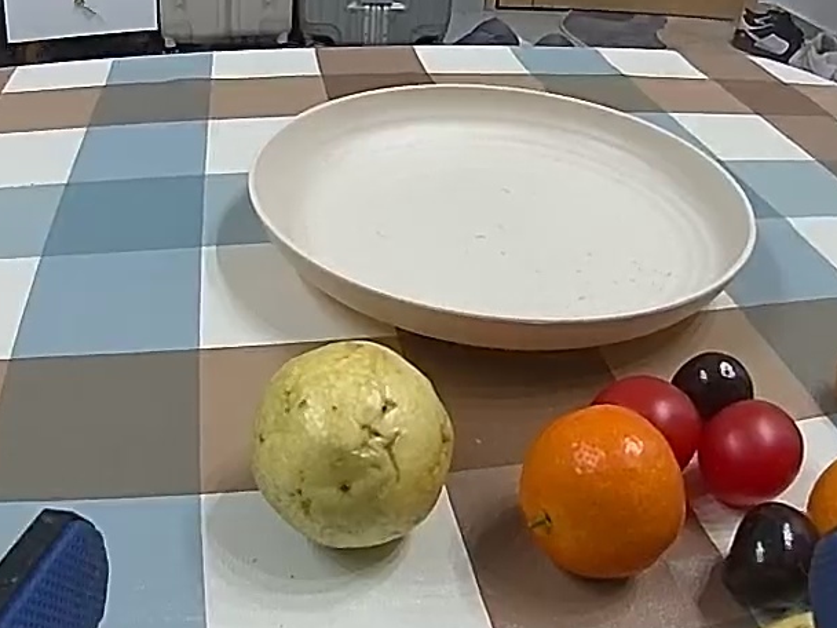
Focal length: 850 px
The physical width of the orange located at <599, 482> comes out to 3.7 centimetres.
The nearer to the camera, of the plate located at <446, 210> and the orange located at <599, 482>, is the orange.
